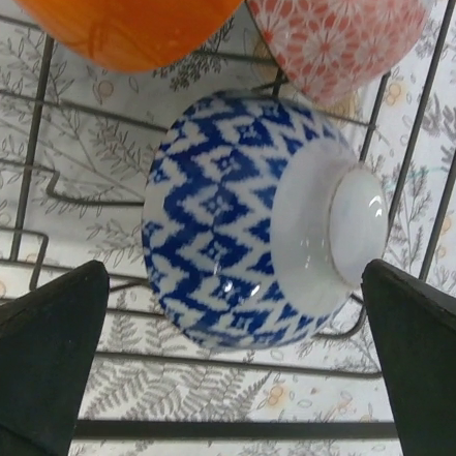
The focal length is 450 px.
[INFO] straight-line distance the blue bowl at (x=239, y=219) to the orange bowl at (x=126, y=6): 7.5 centimetres.
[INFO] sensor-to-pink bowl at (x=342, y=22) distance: 14.5 centimetres.
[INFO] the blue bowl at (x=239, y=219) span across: 9.6 centimetres.
